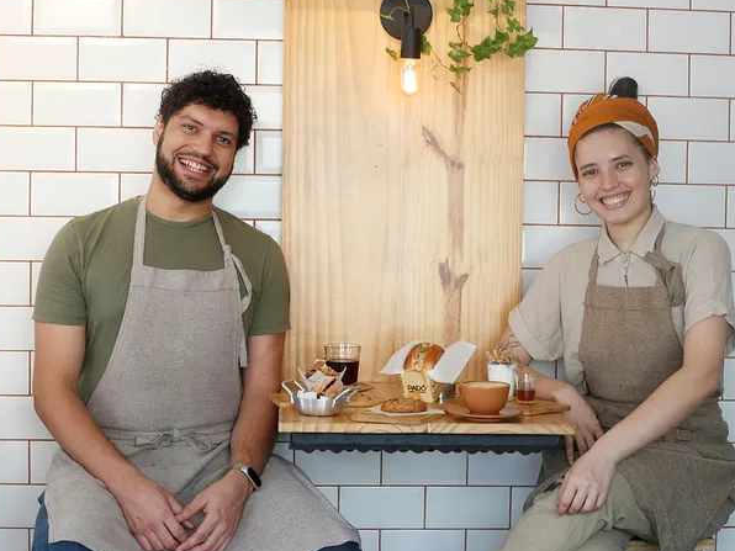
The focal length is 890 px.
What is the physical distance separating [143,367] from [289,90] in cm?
92

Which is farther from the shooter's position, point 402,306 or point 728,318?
point 402,306

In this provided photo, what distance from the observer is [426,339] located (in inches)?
106

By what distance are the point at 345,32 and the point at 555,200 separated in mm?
810

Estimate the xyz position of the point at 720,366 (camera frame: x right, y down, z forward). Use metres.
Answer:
(0.90, 0.23, 2.23)

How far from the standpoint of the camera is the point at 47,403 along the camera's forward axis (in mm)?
2249

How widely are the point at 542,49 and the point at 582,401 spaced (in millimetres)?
1080

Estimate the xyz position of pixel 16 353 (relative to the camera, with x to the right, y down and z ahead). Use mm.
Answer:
(-1046, 232, 2675)

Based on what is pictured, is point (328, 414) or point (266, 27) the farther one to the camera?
point (266, 27)

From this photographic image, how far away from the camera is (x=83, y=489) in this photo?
6.90 ft

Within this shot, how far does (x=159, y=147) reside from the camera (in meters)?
2.43

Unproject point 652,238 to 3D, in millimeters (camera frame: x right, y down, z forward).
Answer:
(766, -99, 2361)

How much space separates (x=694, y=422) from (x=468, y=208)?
89cm

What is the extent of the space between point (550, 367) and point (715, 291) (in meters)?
0.65

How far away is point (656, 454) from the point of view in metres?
2.14

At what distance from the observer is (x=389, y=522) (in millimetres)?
2709

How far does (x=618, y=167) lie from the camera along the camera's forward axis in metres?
2.34

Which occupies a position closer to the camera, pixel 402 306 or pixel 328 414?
pixel 328 414

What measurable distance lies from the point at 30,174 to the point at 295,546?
1371 mm

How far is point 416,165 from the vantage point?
267cm

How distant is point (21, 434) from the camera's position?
267 centimetres
